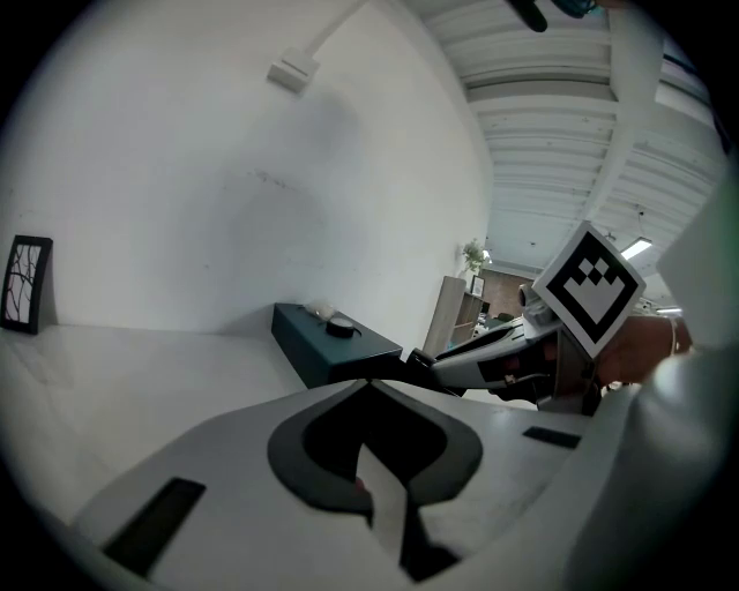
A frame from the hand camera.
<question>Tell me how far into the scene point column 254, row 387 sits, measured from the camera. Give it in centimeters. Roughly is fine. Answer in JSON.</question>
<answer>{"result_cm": 19}</answer>
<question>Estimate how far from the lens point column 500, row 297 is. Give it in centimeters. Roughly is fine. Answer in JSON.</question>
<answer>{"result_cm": 505}</answer>
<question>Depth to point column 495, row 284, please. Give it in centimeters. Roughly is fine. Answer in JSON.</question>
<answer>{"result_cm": 518}</answer>
